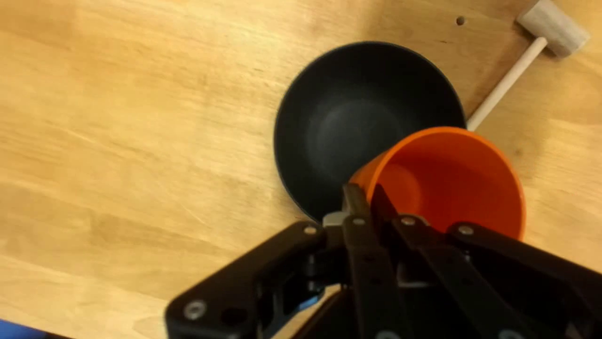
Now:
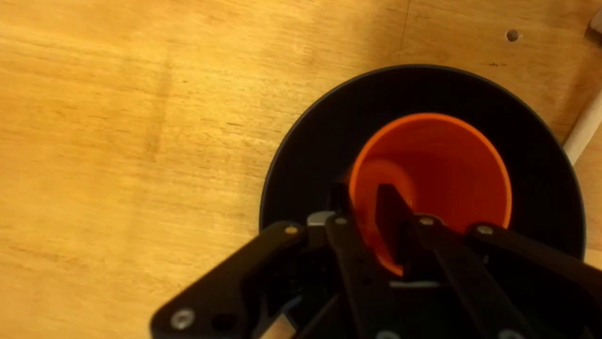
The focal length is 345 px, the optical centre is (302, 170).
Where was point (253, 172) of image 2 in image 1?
[269, 104]
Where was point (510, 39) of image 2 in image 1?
[458, 24]
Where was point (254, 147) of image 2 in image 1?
[271, 87]
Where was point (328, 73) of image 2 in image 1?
[326, 38]
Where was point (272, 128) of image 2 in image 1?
[284, 75]
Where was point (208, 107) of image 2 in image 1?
[241, 56]
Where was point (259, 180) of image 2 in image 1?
[273, 110]
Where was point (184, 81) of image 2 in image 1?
[225, 35]
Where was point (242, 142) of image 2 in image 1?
[263, 83]
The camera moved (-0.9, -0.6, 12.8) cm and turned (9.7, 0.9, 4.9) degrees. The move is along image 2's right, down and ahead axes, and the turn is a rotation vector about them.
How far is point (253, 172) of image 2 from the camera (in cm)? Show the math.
Same point in image 1: (269, 104)
Lens distortion: small
Corrected for the turn = (269, 104) rotated by (-9.7, -0.9, -4.9) degrees = (261, 166)
Shift in x = 261 - 253 = 8 px, too small to triangulate
Depth: about 25.4 cm
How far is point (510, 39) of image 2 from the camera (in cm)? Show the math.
Same point in image 1: (458, 24)
Lens distortion: small
Corrected for the turn = (458, 24) rotated by (-9.7, -0.9, -4.9) degrees = (433, 78)
Shift in x = 433 - 510 = -77 px
Pixels from centre = 433 - 302 = 131 px
Depth = (focal length * move right - pixels from centre * move ahead) / shift = (345 * (-0.9) - 131 * 12.8) / (-77) = (-310.5 - 1676.8) / (-77) = -1987.3 / (-77) = 25.8 cm
